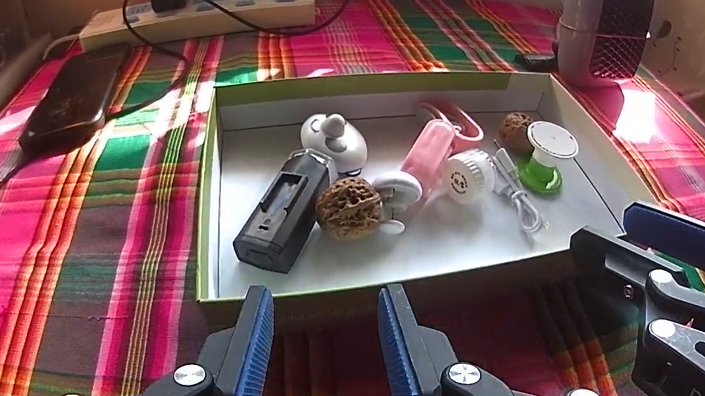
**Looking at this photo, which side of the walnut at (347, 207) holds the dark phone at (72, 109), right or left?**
left

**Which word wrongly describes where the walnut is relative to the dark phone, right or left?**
left

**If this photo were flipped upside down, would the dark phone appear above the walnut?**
no

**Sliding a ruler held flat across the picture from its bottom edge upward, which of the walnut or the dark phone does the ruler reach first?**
the walnut

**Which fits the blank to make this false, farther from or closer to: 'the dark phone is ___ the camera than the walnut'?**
closer to

